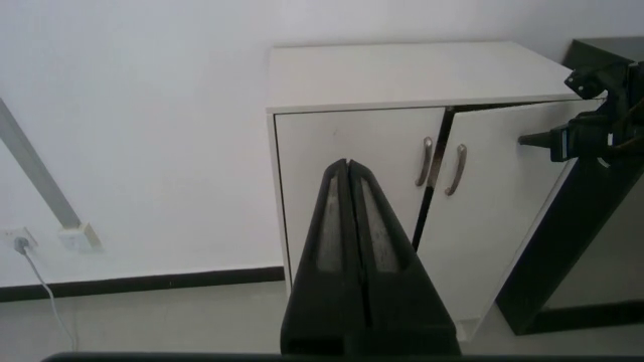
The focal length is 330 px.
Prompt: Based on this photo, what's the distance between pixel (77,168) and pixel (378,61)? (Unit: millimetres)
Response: roughly 690 millimetres

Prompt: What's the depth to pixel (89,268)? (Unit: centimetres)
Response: roughly 93.5 centimetres

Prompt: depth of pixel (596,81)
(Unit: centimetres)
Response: roughly 37.1 centimetres

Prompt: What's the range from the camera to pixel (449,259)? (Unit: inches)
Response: roughly 25.8 inches

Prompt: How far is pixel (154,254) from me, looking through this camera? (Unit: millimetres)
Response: roughly 924 millimetres

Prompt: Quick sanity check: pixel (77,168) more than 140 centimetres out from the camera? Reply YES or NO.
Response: NO

